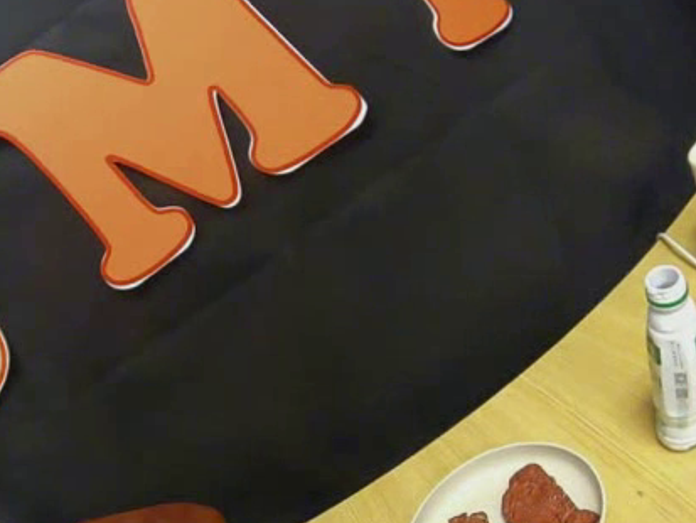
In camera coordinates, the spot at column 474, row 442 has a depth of 64.7 cm.
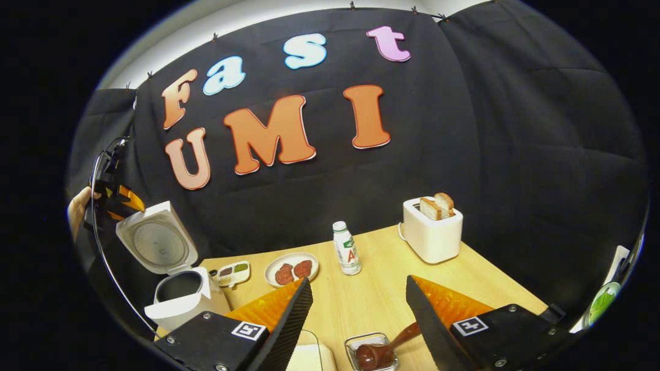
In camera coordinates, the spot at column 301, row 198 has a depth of 87.2 cm.
